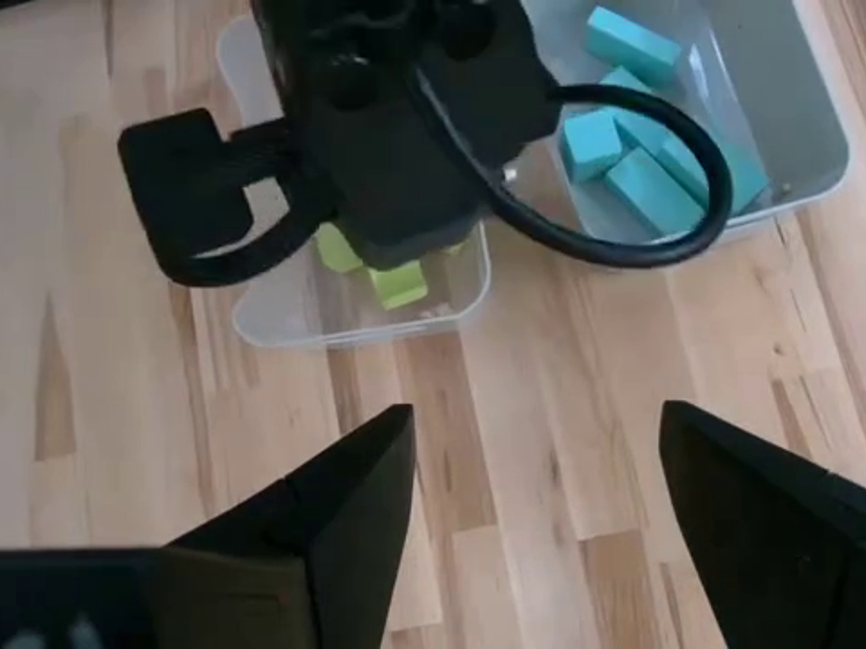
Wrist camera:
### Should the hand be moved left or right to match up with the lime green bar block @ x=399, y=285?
left

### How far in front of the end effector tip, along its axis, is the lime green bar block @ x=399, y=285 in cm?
24.8

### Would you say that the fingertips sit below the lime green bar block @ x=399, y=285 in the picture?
yes

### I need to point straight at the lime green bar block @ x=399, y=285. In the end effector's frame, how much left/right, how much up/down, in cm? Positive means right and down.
(-6.6, 4.7)

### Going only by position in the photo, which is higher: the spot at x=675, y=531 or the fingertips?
the fingertips

